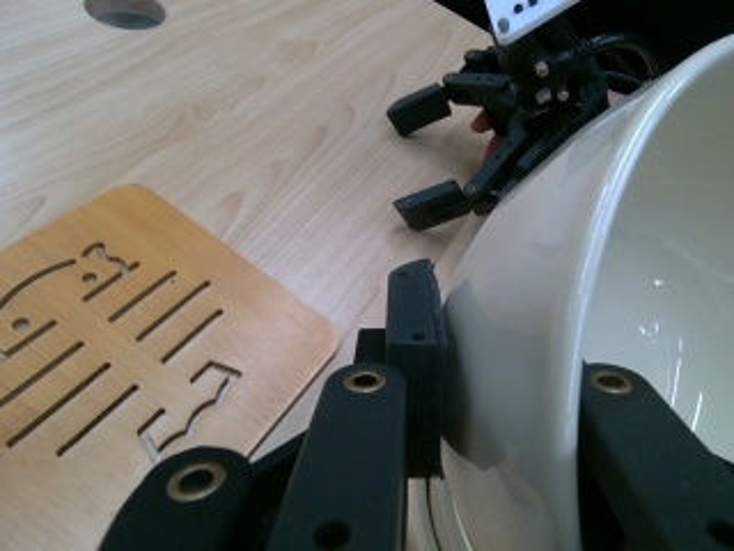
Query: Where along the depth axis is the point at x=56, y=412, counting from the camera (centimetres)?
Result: 19.8
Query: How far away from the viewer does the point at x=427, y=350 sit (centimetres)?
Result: 8.1
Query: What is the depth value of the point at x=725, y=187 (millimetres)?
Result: 145
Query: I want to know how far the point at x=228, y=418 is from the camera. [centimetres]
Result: 21.0
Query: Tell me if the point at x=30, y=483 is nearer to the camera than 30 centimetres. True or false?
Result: true
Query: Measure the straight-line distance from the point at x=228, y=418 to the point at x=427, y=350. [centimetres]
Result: 15.3
